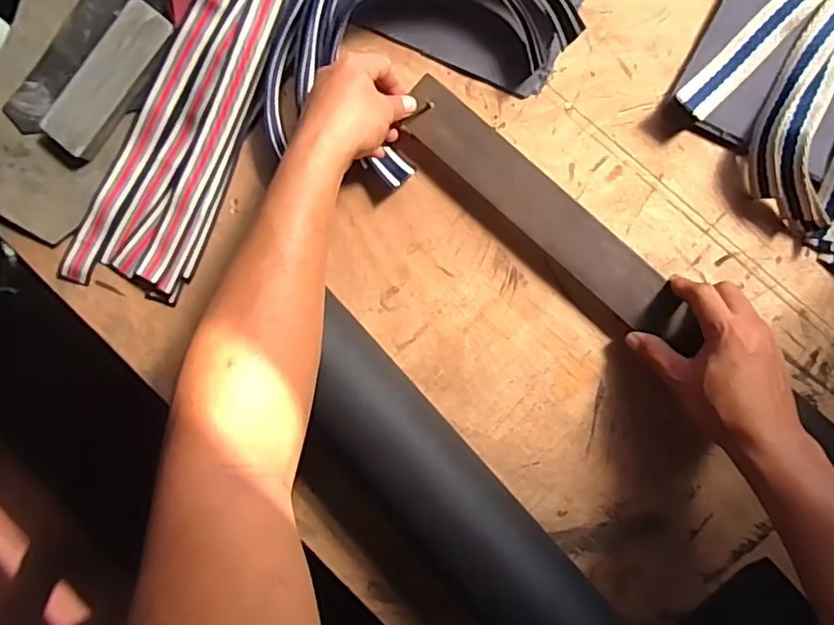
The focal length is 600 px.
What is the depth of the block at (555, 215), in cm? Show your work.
Opposite edges: (411, 92), (700, 345)
Real size ≈ 31.7 cm
Size in the image = sqrt((700 - 411)^2 + (345 - 92)^2) = 384 px
Depth = focal length * real size / size in the image = 600 * 31.7 / 384 = 49.5 cm
